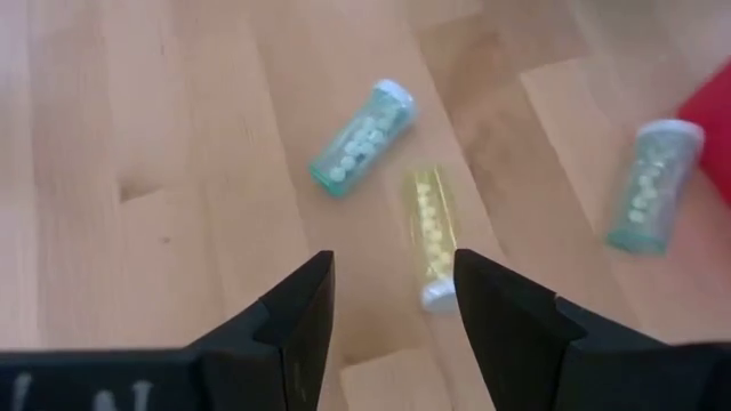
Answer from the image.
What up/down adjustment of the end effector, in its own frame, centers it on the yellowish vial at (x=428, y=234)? 25 millimetres down
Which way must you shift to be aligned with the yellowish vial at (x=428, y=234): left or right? right
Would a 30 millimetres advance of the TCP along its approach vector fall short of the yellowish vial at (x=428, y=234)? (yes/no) yes
